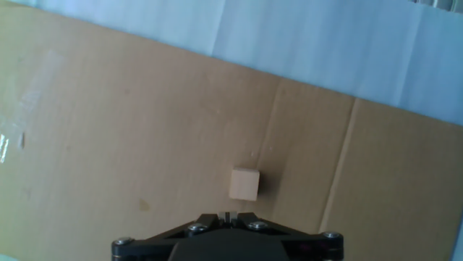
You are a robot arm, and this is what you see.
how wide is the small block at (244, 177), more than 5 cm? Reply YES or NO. NO
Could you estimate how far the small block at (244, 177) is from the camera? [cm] 35
